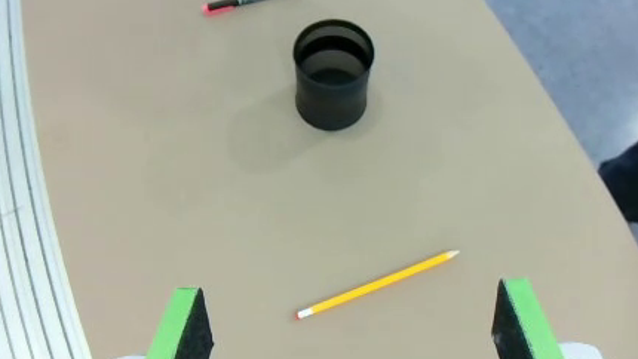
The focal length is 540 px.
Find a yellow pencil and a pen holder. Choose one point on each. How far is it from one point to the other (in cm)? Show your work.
Yellow pencil: at (442, 257), depth: about 54.4 cm
Pen holder: at (334, 52), depth: about 59.7 cm
Offset in the image plane: about 24.7 cm
Depth offset = 59.7 - 54.4 = 5.3 cm
Straight-line distance = sqrt(offset in the image plane^2 + depth offset^2) = sqrt(24.7^2 + 5.3^2) = 25.3 cm
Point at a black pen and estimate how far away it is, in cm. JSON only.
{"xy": [215, 8], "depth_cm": 66.3}
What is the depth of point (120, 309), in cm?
51.2
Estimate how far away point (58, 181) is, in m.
0.566
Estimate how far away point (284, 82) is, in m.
0.630
